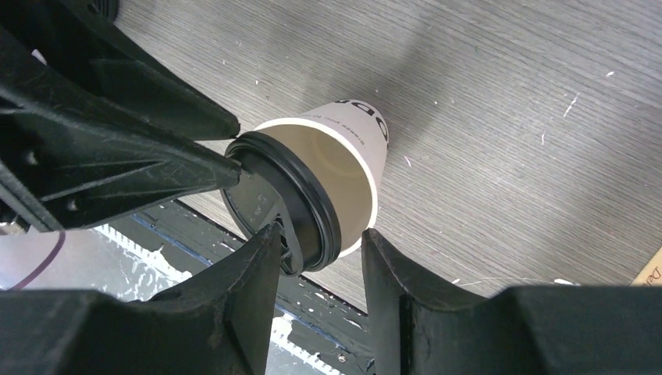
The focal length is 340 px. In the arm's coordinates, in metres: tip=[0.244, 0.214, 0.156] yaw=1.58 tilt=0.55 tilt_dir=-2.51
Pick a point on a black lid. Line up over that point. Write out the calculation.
Black lid: at (279, 194)
Where the gripper would land: (334, 212)
Gap right in the image ≈ -0.024 m
Gap up in the image ≈ 0.011 m
Image right, in the arm's axes = (cos(yaw), sin(yaw)) = (cos(1.58), sin(1.58)) = (-0.009, 1.000)
Image up, in the arm's axes = (-sin(yaw), cos(yaw)) = (-1.000, -0.009)
Move = gap right × image right + gap up × image up = -0.024 × (-0.009, 1.000) + 0.011 × (-1.000, -0.009) = (-0.011, -0.024) m
New position = tip + move = (0.244, 0.214) + (-0.011, -0.024) = (0.233, 0.190) m
Distance to move = √((-0.011)² + (-0.024)²) = 0.026 m
Already lined up (within 0.02 m)? 0.026 ≥ 0.02, so no
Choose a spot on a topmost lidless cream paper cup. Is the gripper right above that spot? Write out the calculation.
Topmost lidless cream paper cup: at (336, 136)
Where the gripper would land: (334, 212)
Gap right in the image ≈ -0.006 m
Gap up in the image ≈ 0.033 m
Image right, in the arm's axes = (cos(yaw), sin(yaw)) = (cos(1.58), sin(1.58)) = (-0.009, 1.000)
Image up, in the arm's axes = (-sin(yaw), cos(yaw)) = (-1.000, -0.009)
Move = gap right × image right + gap up × image up = -0.006 × (-0.009, 1.000) + 0.033 × (-1.000, -0.009) = (-0.033, -0.006) m
New position = tip + move = (0.244, 0.214) + (-0.033, -0.006) = (0.211, 0.208) m
Distance to move = √((-0.033)² + (-0.006)²) = 0.034 m
Lined up (within 0.02 m)? 0.034 ≥ 0.02, so no
